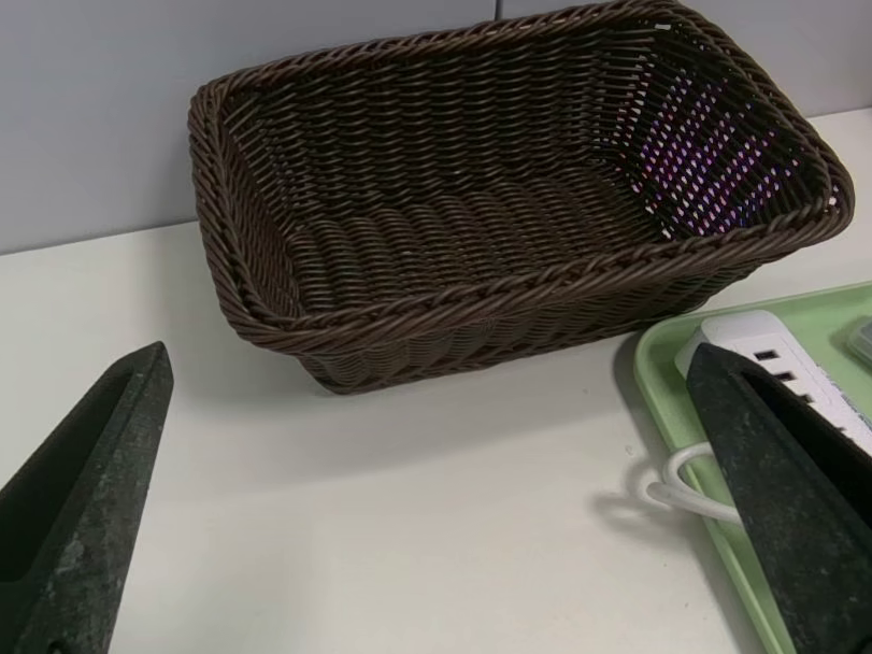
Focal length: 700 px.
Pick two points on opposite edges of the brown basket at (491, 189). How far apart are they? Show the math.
Physical size ≈ 29.7 cm
Opposite edges: (205, 247), (812, 129)
Apparent size = √((812 − 205)² + (247 − 129)²) = 618 px
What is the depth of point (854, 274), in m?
0.41
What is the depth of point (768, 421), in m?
0.10
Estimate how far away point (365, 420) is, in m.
0.38
